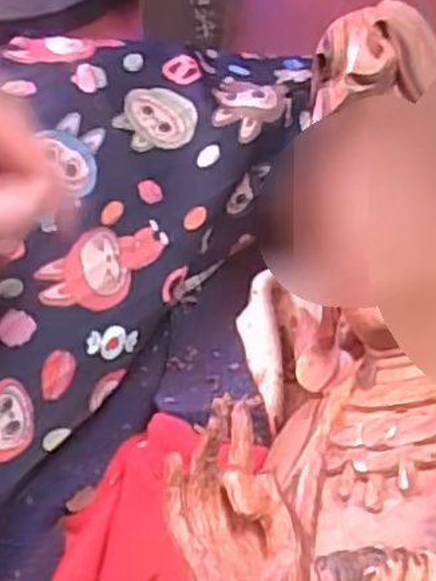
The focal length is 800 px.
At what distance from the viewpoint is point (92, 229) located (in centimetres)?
36.8

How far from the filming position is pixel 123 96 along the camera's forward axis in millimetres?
391

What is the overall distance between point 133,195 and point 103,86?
0.187ft

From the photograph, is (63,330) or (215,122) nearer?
(63,330)

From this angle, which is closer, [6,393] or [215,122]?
[6,393]

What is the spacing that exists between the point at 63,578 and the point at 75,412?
0.07 meters

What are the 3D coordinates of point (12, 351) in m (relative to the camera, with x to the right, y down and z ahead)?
(-0.089, 0.027, 0.356)

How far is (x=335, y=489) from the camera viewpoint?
0.24 meters

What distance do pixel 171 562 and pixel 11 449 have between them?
0.09 metres

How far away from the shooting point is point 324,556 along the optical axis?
22.4cm

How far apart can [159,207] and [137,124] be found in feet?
0.14

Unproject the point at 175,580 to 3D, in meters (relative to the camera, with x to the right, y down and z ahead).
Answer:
(-0.015, 0.108, 0.305)

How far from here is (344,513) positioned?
230 mm

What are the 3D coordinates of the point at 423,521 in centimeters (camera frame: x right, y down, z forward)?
(5.6, 6.3, 21.6)

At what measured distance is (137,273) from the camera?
0.37 meters

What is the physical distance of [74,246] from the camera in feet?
1.19

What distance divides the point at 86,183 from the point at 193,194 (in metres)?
0.05

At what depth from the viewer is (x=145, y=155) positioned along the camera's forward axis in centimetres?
38.9

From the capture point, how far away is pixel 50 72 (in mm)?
383
